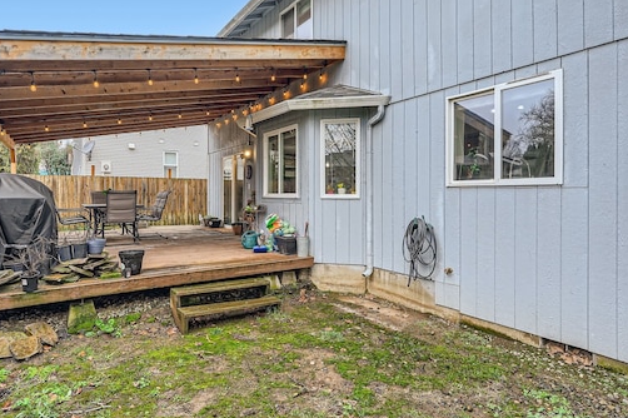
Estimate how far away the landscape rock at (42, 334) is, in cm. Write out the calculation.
Edge pixels: (29, 323), (57, 343)
True span ≈ 34.1 cm
Span in pixels = √((57 - 29)² + (343 - 323)²) = 34 px
Focal length ≈ 370 px
Depth = focal length × true span / span in pixels = 370 × 34.1 / 34 = 371.1 cm
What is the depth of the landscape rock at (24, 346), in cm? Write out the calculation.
Edge pixels: (11, 353), (41, 341)
True span ≈ 30.0 cm
Span in pixels = √((41 - 11)² + (353 - 341)²) = 32 px
Depth = focal length × true span / span in pixels = 370 × 30.0 / 32 = 346.9 cm
